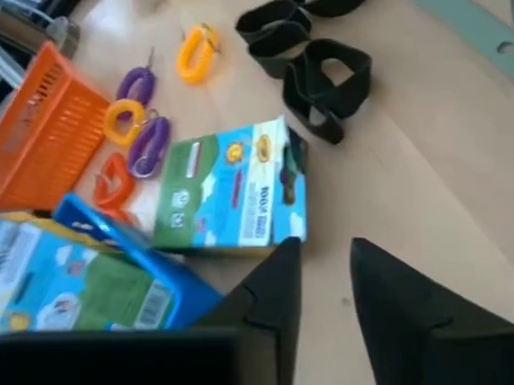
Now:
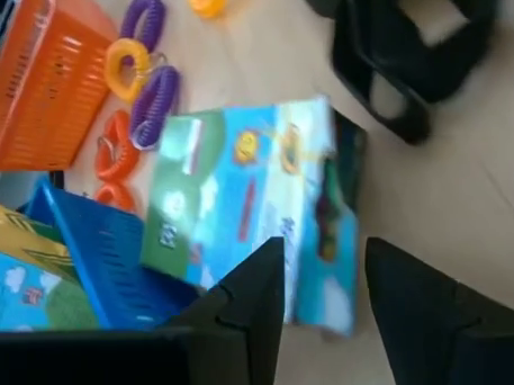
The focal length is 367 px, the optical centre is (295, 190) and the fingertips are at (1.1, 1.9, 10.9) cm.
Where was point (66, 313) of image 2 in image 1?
[100, 280]
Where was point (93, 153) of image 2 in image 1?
[91, 189]
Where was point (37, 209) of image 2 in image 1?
[64, 215]
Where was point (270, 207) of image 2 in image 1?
[252, 183]
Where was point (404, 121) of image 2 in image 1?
[328, 128]
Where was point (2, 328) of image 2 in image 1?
[49, 294]
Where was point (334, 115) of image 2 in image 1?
[288, 127]
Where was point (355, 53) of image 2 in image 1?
[298, 95]
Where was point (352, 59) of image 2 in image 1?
[298, 98]
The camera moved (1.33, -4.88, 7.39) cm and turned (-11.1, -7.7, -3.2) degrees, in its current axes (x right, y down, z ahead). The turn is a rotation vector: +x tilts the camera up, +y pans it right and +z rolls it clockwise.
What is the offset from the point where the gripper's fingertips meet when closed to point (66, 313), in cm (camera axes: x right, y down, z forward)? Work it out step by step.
Match in image 1: (100, 280)
Lens distortion: small
Corrected for the turn = (100, 280) rotated by (11.1, 7.7, 3.2) degrees = (161, 195)
Parallax in y = 195 - 313 = -118 px
Pixels from centre = 195 - 190 = 5 px
Depth = (focal length × move down - pixels from centre × move ahead) / parallax = (367 × (-4.88) - 5 × 7.39) / (-118) = (-1790.96 - 36.95) / (-118) = -1827.91 / (-118) = 15.5 cm
Right of the camera = (x - centre x) × depth / focal length = (66 - 295) × 15.5 / 367 = -9.7 cm
Down from the camera = (y - centre y) × depth / focal length = (313 - 190) × 15.5 / 367 = 5.2 cm
From the fingertips = (right, down, depth) - fingertips = (-9.7, 5.2, 15.5) - (1.1, 1.9, 10.9) = (-10.8, 3.3, 4.6) cm
Between the fingers? no
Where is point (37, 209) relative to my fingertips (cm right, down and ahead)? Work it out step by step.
Match in image 1: (64, 215)
Lens distortion: small
Corrected for the turn = (64, 215) rotated by (11.1, 7.7, 3.2) degrees = (127, 133)
Parallax in x = 127 - 37 = 90 px
Pixels from centre = 127 - 295 = -168 px
Depth = (focal length × move right - pixels from centre × move ahead) / parallax = (367 × 1.33 - (-168) × 7.39) / 90 = (488.11 - (-1241.52)) / 90 = 1729.63 / 90 = 19.2 cm
Right of the camera ≈ -13.7 cm
Down from the camera ≈ 1.0 cm
From the fingertips = (right, down, depth) - fingertips = (-13.7, 1.0, 19.2) - (1.1, 1.9, 10.9) = (-14.8, -0.9, 8.3) cm
Between the fingers? no
